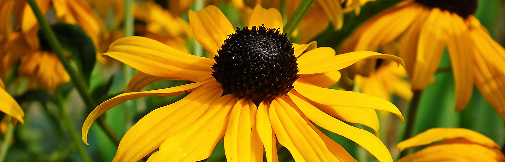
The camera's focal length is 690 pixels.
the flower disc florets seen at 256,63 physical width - 1.9 cm
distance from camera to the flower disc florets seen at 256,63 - 15.1 cm
